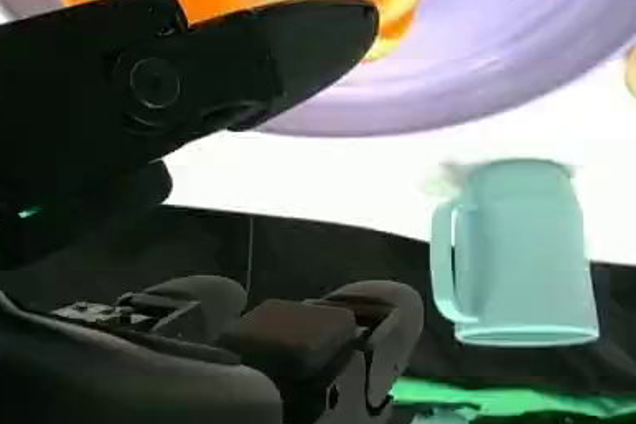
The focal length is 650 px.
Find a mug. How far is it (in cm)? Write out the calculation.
Pixel: (508, 249)
Endpoints: (431, 267), (584, 246)
Size in the image = √((584 - 431)² + (267 - 246)²) = 154 px
Physical size ≈ 8.5 cm
Distance from the camera = focal length · physical size / size in the image = 650 · 8.5 / 154 = 35.9 cm
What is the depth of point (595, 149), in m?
0.343
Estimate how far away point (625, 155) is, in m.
0.351
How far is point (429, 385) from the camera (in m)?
0.844
